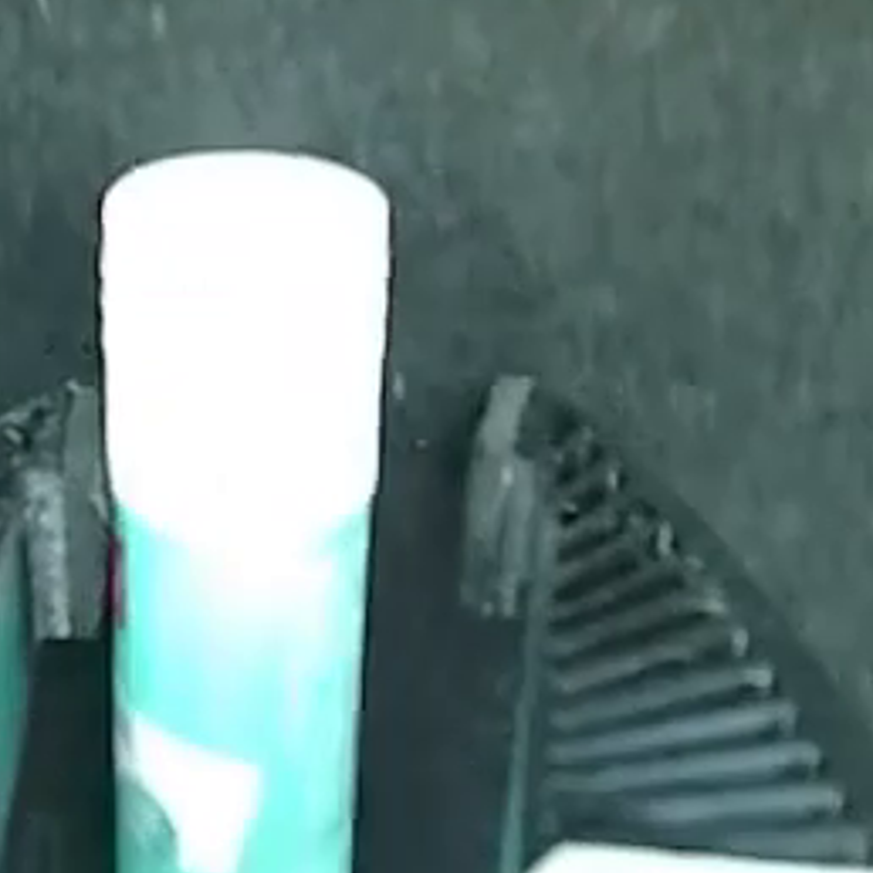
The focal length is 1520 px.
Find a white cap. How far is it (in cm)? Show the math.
Location: (248, 299)
Opposite edges: (103, 351), (384, 351)
Size in pixels = 384 - 103 = 281 px
Actual size ~ 2.1 cm
Distance = focal length * actual size / size in pixels = 1520 * 2.1 / 281 = 11.4 cm
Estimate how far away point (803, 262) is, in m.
0.125
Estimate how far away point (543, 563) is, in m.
0.108
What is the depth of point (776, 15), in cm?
11.7
